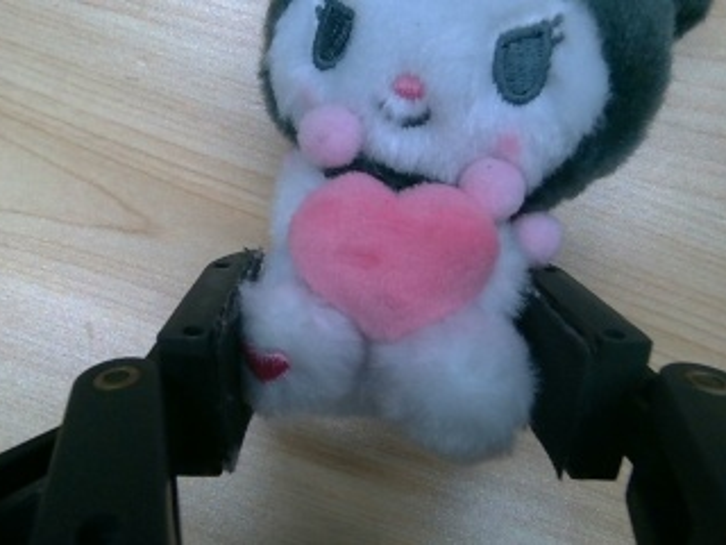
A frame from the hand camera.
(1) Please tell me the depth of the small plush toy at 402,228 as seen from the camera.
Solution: 6.9 cm
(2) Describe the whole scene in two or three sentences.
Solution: A plush character with a white face and a dark hood is held between two black gripper jaws. It has a pink heart on its front and pink pom-poms near its face. Behind it is a pale surface with a wood-grain pattern.
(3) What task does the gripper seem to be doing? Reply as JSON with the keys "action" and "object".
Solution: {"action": "grasping", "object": "plush toy"}
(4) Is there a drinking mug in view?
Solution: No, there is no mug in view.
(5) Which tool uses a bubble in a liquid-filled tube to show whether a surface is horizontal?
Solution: A spirit level
